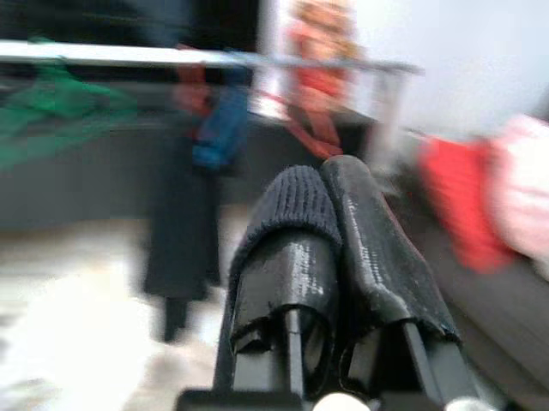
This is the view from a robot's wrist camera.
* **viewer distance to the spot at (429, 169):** 96.0 cm
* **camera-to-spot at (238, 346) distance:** 6.9 cm
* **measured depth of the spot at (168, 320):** 90.1 cm
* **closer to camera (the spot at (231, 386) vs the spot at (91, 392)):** the spot at (231, 386)
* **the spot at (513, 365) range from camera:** 87.0 cm
